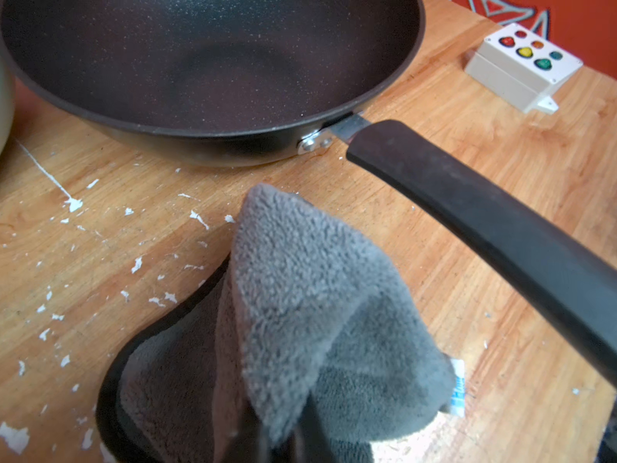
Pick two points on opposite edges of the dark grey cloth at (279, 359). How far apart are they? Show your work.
Physical size ≈ 12.0 cm
Opposite edges: (201, 303), (390, 438)
Apparent size = √((390 − 201)² + (438 − 303)²) = 232 px
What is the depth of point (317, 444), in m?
0.061
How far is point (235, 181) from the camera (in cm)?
22.3
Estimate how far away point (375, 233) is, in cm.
20.6
